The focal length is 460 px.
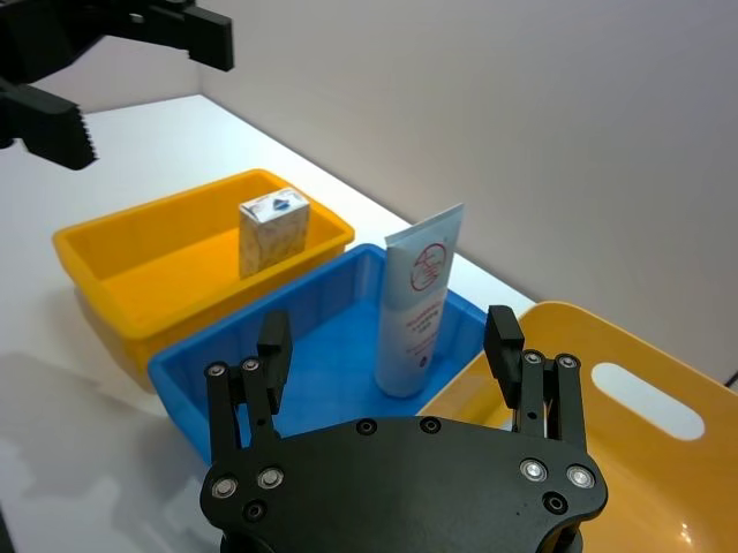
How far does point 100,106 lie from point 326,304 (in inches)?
24.21

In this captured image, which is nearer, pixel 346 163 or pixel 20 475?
pixel 20 475

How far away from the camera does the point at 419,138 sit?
556mm

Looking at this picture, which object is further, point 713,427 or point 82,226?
point 82,226

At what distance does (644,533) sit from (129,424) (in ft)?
1.33

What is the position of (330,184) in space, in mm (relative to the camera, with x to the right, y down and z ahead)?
(-60, -134, 671)

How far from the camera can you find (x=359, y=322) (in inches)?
18.66

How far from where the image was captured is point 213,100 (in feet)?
2.79

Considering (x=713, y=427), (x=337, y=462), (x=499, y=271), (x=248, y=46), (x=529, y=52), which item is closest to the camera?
(x=337, y=462)

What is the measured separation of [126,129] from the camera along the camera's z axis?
0.72 m

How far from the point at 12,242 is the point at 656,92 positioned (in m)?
0.66

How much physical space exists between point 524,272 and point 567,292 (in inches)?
2.12

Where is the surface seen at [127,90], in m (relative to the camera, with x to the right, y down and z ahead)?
(-0.426, -0.324, 0.784)

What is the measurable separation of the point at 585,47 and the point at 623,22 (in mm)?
32

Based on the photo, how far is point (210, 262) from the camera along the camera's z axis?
51.7 centimetres

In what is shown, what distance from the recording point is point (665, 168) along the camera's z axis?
372mm

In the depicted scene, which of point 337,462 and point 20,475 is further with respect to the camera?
point 20,475

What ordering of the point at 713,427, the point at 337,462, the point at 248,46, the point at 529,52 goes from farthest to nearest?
the point at 248,46, the point at 529,52, the point at 713,427, the point at 337,462

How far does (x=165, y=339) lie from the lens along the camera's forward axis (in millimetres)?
370

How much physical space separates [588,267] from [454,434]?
16.08 inches

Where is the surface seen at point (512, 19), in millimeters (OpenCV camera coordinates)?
(128, -233, 406)

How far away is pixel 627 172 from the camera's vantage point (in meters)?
0.39

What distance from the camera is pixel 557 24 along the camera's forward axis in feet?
1.25
